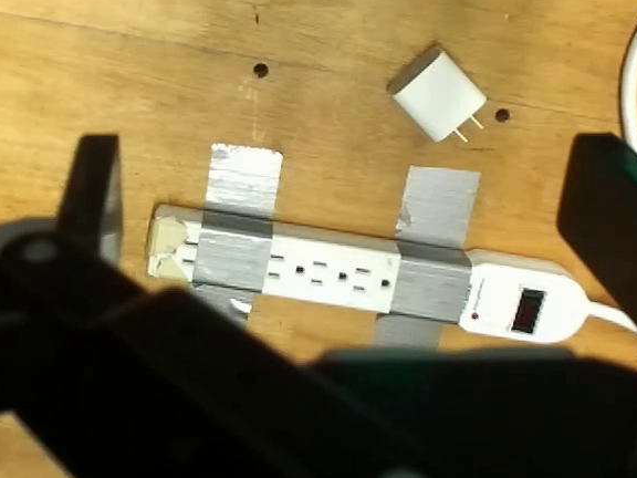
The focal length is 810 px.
> Is the gripper opening of 9 cm wide enough to fit around the grey tape?
Yes
> Relative to the photo, should the adapter be pushed down or up so it arrives at the grey tape?
Down
> On screen, must the adapter move down or up to reach the switch?
Down
